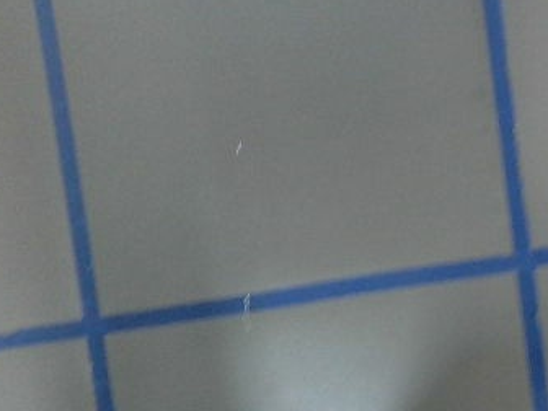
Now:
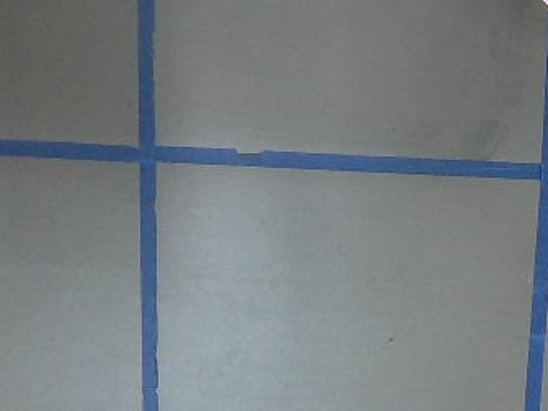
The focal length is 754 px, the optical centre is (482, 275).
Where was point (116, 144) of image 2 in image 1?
[490, 256]
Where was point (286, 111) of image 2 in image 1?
out of view
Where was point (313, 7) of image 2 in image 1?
out of view
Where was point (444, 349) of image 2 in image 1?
out of view
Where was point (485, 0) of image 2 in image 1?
out of view
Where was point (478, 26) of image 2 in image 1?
out of view
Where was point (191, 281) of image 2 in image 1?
out of view
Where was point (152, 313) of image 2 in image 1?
out of view
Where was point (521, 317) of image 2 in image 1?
out of view
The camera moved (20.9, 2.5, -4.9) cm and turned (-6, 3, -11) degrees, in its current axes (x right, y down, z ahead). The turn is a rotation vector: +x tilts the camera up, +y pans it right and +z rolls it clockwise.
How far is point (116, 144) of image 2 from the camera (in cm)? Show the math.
Same point in image 1: (490, 256)
Lens distortion: small
Without the rotation = (490, 256) rotated by (6, -3, 11) degrees = (462, 175)
Shift in x = 462 - 116 = 346 px
Pixels from centre = 462 - 482 = -20 px
Depth = (focal length * move right - pixels from centre * move ahead) / shift = (754 * 20.9 - (-20) * (-4.9)) / 346 = (15758.6 - 98) / 346 = 15660.6 / 346 = 45.3 cm
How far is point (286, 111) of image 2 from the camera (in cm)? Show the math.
Same point in image 1: out of view, so can't triangulate
Estimated depth ≈ 45.1 cm
